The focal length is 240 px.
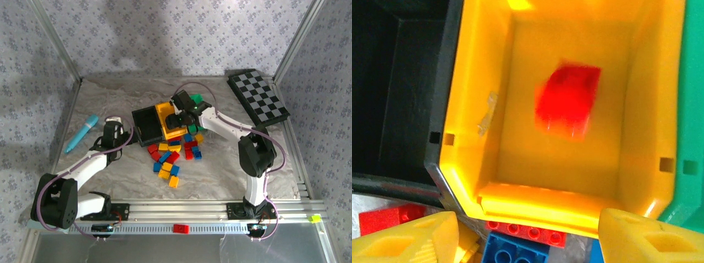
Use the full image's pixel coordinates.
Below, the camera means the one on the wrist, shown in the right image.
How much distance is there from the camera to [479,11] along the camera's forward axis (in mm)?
144

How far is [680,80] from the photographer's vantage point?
4.68 inches

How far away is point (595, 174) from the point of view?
0.194 metres

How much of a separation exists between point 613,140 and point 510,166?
0.087m

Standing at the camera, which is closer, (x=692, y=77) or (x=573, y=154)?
(x=692, y=77)

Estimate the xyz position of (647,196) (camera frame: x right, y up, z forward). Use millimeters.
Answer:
(60, -33, 121)

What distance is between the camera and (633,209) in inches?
5.51

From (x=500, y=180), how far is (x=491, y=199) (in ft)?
0.136

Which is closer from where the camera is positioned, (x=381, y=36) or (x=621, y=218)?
(x=621, y=218)

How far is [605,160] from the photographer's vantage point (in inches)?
7.59

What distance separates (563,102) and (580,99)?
0.012 meters

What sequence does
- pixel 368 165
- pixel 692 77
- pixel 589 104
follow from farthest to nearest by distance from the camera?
pixel 368 165
pixel 589 104
pixel 692 77

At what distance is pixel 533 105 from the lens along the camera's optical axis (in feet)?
0.681

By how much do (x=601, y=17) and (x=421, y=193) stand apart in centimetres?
19.6

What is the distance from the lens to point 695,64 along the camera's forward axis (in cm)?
11.7

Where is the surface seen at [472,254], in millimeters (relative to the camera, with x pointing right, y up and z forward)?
(-45, -98, 192)

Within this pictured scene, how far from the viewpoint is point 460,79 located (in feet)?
0.456
